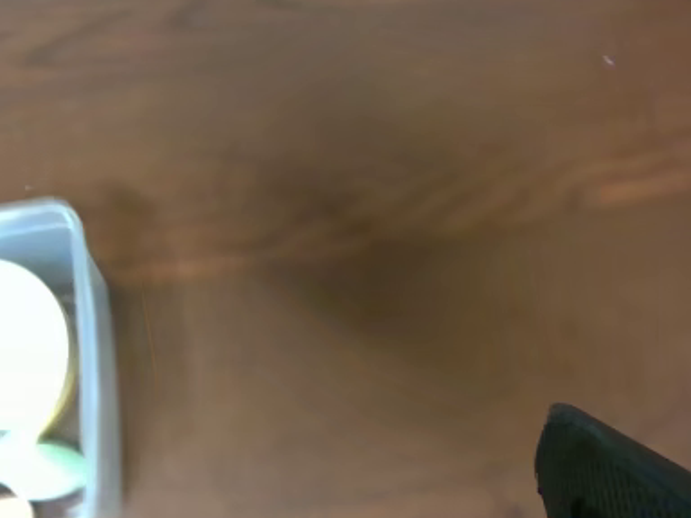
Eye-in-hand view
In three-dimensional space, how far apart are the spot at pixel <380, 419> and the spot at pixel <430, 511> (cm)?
About 5.9 centimeters, straight-line.
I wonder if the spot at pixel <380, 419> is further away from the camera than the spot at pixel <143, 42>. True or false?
false
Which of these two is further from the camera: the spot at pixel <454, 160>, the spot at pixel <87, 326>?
My answer is the spot at pixel <454, 160>.
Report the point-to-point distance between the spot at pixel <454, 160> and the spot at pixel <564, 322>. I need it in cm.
It's about 14.3 centimeters.
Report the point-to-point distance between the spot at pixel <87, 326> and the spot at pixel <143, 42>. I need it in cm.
approx 31.9 centimeters
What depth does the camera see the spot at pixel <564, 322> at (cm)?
42.6 centimeters or so.
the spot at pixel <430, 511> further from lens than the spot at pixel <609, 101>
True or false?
false
